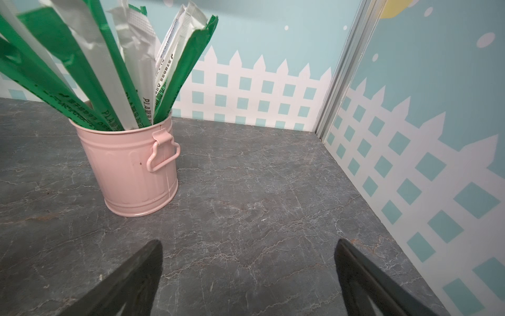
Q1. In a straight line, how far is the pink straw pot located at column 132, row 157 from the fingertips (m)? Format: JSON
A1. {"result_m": 0.153}

